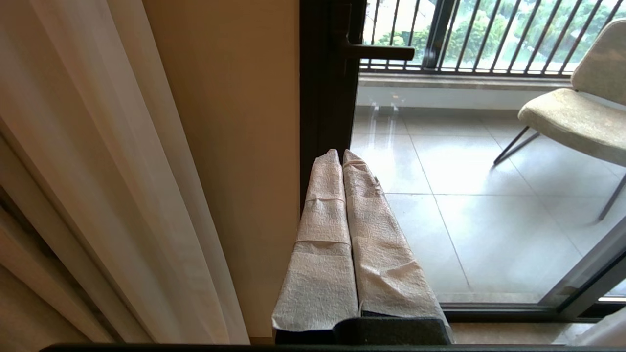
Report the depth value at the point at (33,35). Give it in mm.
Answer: 315 mm
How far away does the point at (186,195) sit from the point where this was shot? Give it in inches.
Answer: 21.3 in
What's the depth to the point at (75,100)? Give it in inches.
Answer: 14.3 in
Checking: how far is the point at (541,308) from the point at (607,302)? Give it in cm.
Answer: 26.3 cm
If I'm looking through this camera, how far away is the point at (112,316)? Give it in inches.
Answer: 26.1 in
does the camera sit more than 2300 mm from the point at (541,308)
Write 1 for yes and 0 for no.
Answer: 0
